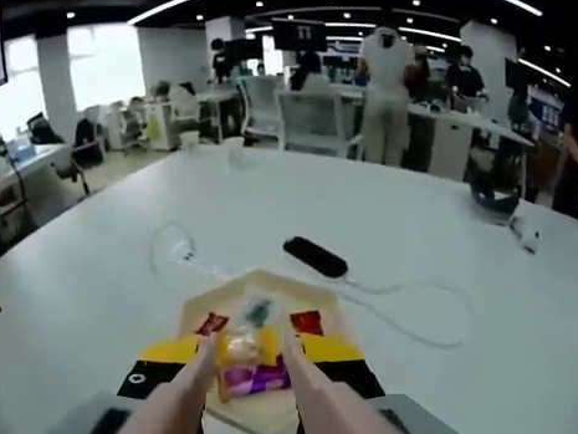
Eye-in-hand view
- How far does the point at (228, 347) lie from the point of view of this shot? (Unit: meters) Just the number.
= 0.26
- Of the two, the point at (422, 34) and the point at (356, 307), which is closest to the camera?
= point at (356, 307)
- Judging from the image, how far is the point at (180, 378) from the point at (422, 34)? (Unit: meters) Just the number.
= 7.07
- which of the point at (42, 147) and the point at (180, 378) does the camera see from farther away
= point at (42, 147)
- Find the distance between the point at (101, 162) and the camera. (Unit: meters) Just the number.
= 1.86
- Range to the point at (65, 163)? (Unit: meters) Just the number.
= 1.64
